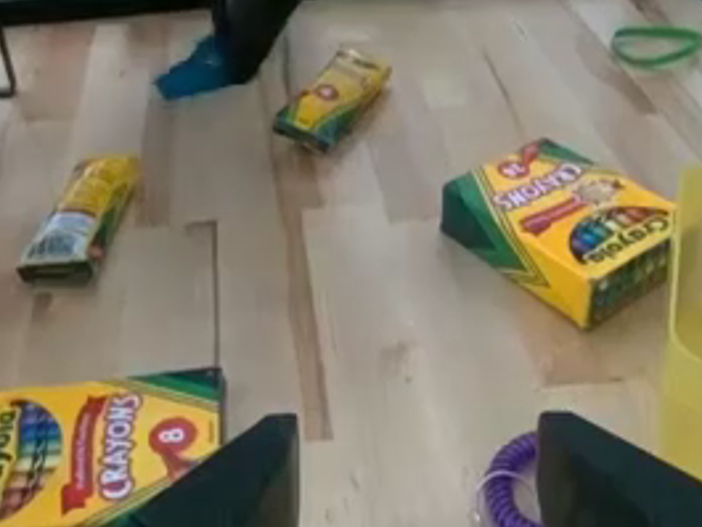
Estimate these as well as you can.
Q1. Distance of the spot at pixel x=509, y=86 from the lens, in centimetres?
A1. 55.5 cm

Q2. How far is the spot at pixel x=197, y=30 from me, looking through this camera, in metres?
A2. 0.641 m

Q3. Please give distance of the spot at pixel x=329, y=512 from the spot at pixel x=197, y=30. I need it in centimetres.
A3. 43.7 cm

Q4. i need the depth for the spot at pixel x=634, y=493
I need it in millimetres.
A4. 81 mm

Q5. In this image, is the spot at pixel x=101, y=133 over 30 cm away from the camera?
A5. yes

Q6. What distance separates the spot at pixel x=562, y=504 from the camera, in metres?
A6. 0.096 m

